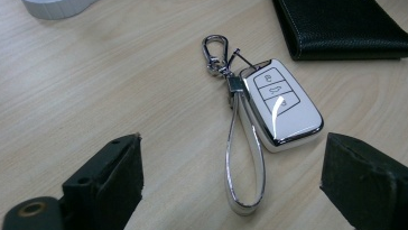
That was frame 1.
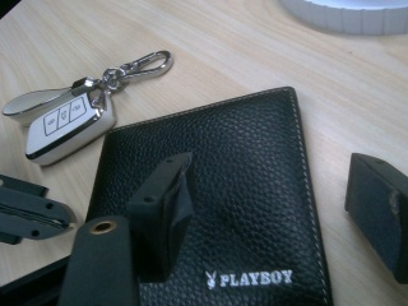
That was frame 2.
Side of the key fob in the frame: left.
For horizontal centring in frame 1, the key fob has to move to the left.
